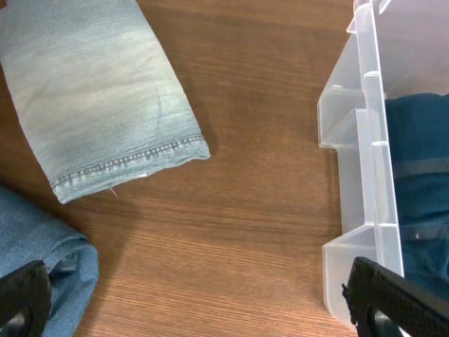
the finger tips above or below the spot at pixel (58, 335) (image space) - above
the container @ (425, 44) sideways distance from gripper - 204 mm to the right
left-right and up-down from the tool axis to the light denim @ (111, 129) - 86 mm to the left, then 25 mm down
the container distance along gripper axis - 229 mm
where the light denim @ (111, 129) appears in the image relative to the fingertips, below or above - above
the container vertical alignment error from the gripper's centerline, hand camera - 51 mm up
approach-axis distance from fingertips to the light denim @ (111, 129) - 208 mm
